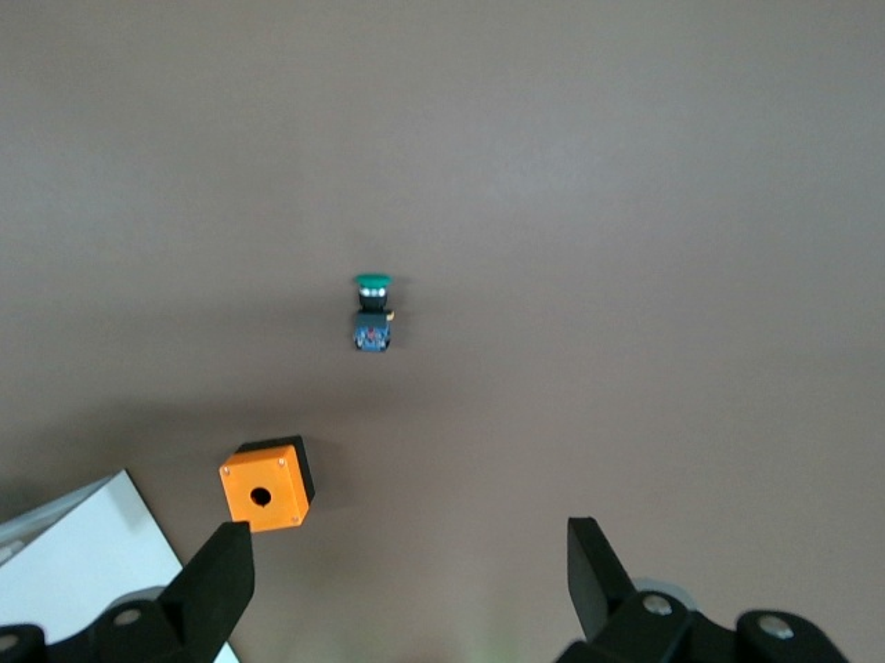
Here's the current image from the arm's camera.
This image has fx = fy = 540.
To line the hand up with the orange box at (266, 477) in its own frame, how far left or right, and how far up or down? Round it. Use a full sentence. It's 17 cm left and 13 cm down in the gripper's frame.
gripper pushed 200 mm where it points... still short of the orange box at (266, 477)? yes
